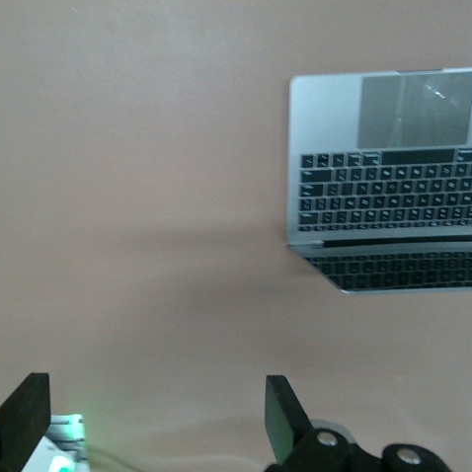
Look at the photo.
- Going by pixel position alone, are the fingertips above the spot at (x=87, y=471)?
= yes
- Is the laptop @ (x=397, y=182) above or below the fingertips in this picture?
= above
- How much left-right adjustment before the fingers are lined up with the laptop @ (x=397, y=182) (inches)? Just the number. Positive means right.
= +11.1
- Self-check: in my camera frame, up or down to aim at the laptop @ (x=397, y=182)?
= up
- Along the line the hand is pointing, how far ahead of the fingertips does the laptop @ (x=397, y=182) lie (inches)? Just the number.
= 13.0
